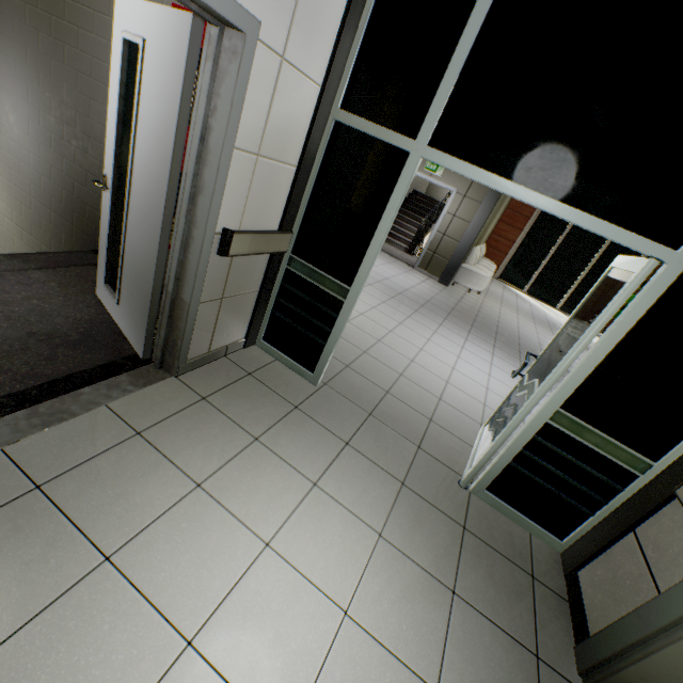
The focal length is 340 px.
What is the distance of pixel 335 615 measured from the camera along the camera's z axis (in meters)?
1.64

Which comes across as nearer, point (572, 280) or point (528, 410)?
point (528, 410)

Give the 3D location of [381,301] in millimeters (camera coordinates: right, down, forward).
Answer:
(691, -691, 5895)

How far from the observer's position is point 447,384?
165 inches

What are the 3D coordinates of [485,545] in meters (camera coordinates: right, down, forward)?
(0.98, 1.40, 2.33)

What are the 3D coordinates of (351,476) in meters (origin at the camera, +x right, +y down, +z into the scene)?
(0.07, 0.95, 2.39)

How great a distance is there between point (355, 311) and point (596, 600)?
384 cm

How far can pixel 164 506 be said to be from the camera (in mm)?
1751

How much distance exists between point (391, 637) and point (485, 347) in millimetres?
5073

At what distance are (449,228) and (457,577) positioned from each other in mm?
8105

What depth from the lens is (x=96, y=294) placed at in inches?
117

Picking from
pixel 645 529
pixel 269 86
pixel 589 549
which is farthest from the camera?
pixel 589 549

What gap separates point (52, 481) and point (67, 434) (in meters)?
0.29

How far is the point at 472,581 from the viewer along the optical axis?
2072mm

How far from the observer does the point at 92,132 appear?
11.0 ft

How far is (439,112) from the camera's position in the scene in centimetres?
211

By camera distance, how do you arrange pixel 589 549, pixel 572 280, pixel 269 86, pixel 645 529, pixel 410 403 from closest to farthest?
pixel 269 86, pixel 645 529, pixel 589 549, pixel 410 403, pixel 572 280

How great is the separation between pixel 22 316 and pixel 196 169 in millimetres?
1758

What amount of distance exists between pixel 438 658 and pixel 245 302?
2533 millimetres

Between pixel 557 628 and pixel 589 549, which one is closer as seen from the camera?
pixel 557 628

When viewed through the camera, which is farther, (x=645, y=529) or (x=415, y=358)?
(x=415, y=358)

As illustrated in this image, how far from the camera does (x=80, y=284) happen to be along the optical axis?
3.03 meters

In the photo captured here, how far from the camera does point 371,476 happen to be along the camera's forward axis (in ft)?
8.08
